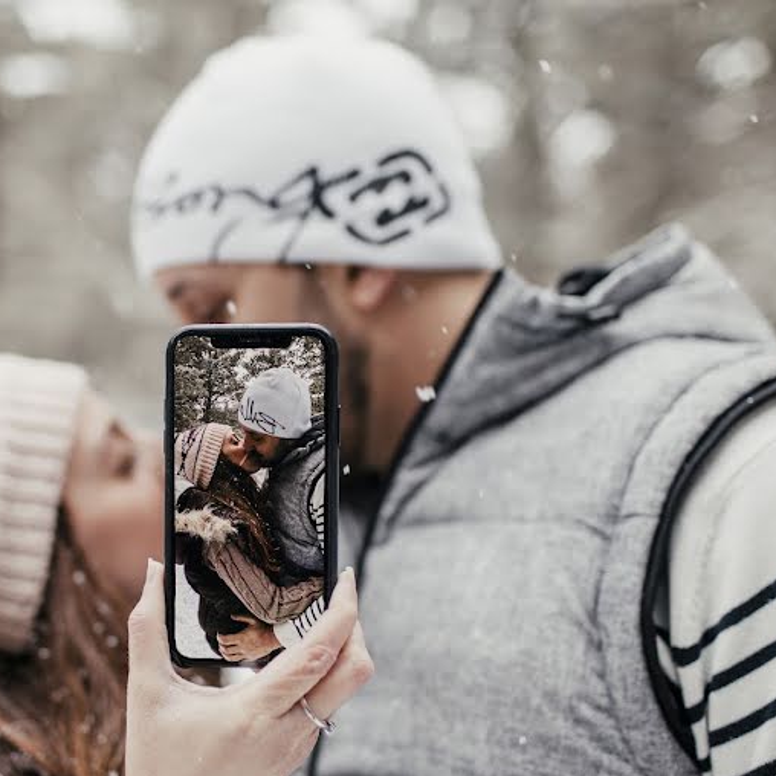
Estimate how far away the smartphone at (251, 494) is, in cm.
97.8
